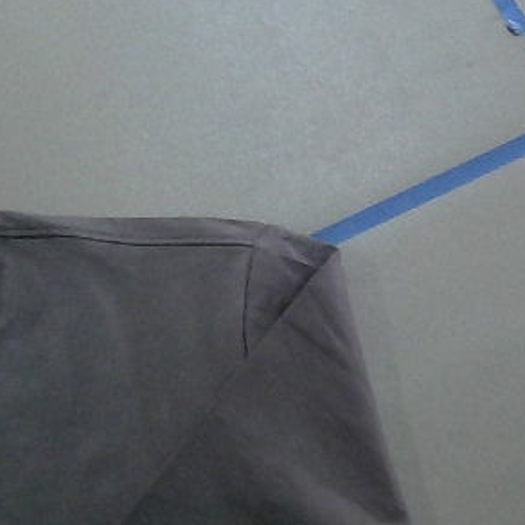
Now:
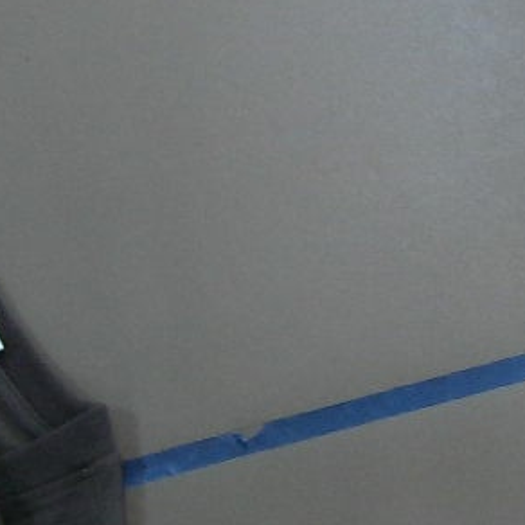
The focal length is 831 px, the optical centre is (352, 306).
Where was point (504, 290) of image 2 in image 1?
[265, 201]
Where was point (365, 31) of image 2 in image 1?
[127, 29]
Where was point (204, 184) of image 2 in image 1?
[11, 166]
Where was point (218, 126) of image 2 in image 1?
[17, 120]
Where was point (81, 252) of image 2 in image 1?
out of view
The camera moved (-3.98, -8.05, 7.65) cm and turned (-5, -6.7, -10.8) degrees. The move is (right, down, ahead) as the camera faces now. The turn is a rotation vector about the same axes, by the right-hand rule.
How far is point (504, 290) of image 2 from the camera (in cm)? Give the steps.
In image 1: (265, 201)
Lens distortion: small
Corrected for the turn = (265, 201) rotated by (5, 6.7, 10.8) degrees = (390, 122)
Parallax in y = 122 - 290 = -168 px
Pixels from centre = 122 - 306 = -184 px
Depth = (focal length * move down - pixels from centre * move ahead) / parallax = (831 * (-8.05) - (-184) * 7.65) / (-168) = (-6689.55 - (-1407.6)) / (-168) = -5281.95 / (-168) = 31.4 cm
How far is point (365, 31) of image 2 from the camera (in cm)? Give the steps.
In image 1: (127, 29)
Lens distortion: small
Corrected for the turn = (127, 29) rotated by (5, 6.7, 10.8) degrees = (285, -76)
Parallax in y = -76 - 31 = -107 px
Pixels from centre = -76 - 306 = -382 px
Depth = (focal length * move down - pixels from centre * move ahead) / parallax = (831 * (-8.05) - (-382) * 7.65) / (-107) = (-6689.55 - (-2922.3)) / (-107) = -3767.25 / (-107) = 35.2 cm
